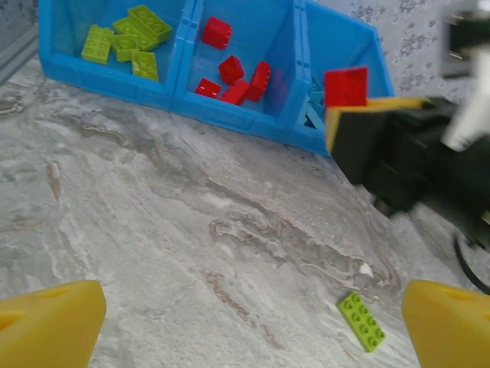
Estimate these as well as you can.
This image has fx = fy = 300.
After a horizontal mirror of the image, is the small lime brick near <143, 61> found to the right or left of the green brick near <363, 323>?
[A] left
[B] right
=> [B] right
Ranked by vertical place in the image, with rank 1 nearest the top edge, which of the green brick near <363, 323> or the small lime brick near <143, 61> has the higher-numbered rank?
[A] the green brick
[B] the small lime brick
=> [A] the green brick
